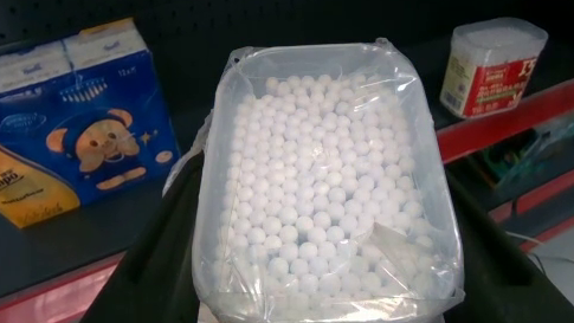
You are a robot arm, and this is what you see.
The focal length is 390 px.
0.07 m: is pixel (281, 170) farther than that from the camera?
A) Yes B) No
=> A
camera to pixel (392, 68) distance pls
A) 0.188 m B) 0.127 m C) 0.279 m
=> B
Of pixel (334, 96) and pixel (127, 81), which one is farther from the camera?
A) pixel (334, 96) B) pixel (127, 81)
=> B
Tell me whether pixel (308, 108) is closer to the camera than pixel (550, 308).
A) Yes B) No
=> B
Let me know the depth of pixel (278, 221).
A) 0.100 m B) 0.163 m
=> A
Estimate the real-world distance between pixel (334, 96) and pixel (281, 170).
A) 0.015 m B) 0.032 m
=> B
